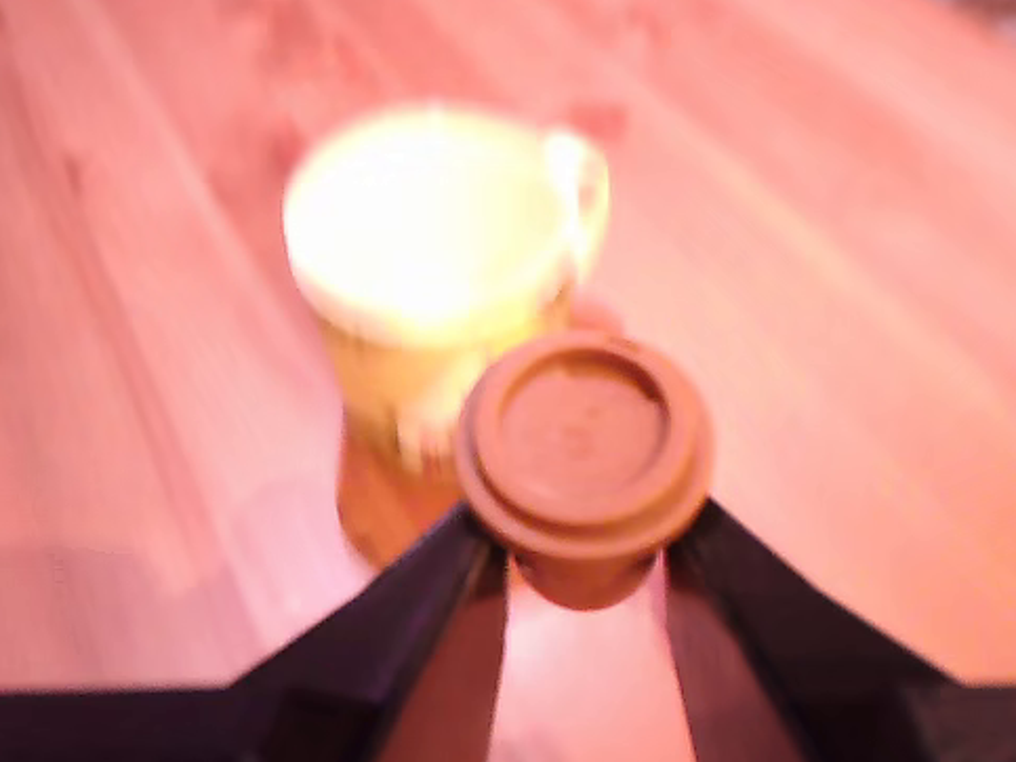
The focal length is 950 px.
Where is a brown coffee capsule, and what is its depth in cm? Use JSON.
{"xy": [585, 443], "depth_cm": 9.8}
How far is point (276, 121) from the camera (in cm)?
41.8
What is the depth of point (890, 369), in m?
0.320
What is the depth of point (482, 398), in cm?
10.0
